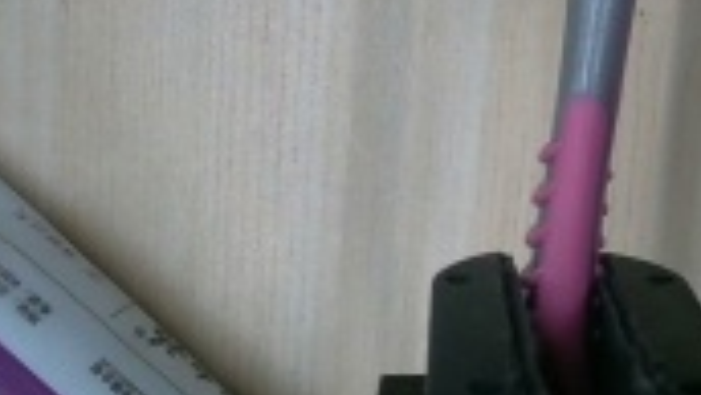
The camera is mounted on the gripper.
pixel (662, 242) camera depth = 6.2 inches
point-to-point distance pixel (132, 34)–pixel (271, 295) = 2.1 inches
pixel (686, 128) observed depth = 6.1 inches
